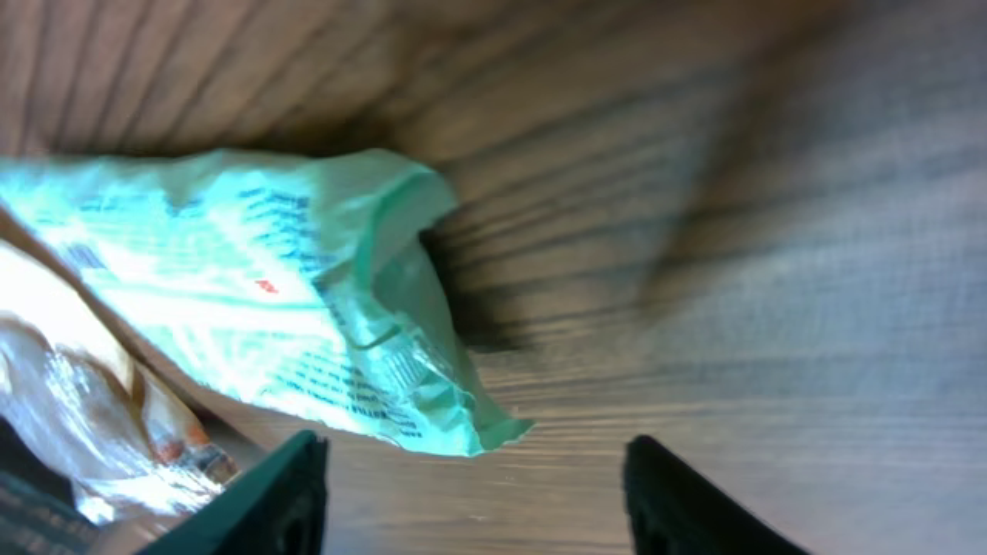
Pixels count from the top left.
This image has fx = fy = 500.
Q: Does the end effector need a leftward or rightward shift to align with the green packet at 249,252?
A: left
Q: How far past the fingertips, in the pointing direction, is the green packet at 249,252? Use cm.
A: ~0.9 cm
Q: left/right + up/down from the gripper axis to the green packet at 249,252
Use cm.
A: 4.2 cm to the left, 3.9 cm up
